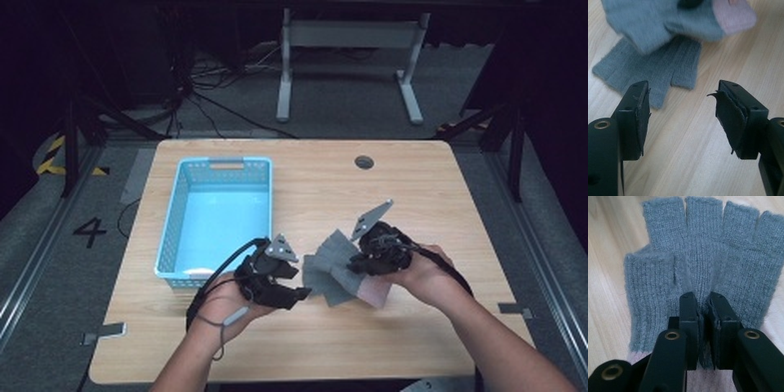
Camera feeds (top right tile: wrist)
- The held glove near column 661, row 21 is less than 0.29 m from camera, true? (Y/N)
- Y
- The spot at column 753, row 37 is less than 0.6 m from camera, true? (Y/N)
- Y
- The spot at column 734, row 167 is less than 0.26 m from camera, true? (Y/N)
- Y
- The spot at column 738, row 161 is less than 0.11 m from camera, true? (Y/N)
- N
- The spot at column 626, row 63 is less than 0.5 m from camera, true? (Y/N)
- Y
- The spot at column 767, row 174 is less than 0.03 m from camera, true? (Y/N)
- N
